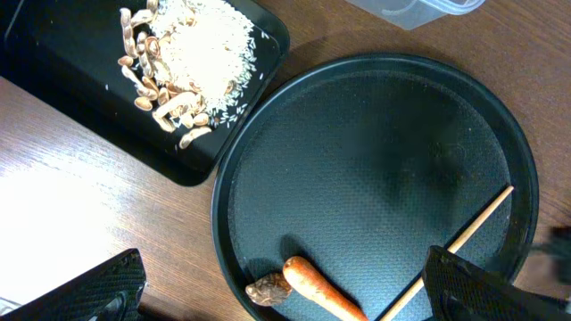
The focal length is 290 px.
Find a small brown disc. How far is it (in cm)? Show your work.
Pixel: (267, 287)
Edges: (252, 301), (286, 281)
Size in pixels = √((286 - 252)² + (301 - 281)²) = 39 px
Real size ≈ 4.6 cm
Distance = focal length × real size / size in pixels = 290 × 4.6 / 39 = 34.2 cm
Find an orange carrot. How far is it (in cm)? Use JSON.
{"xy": [322, 292], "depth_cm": 33.4}
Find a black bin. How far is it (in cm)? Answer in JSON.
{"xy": [53, 98], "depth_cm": 30.3}
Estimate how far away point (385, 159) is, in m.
0.328
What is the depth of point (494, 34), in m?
0.310
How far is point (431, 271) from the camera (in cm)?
9.2
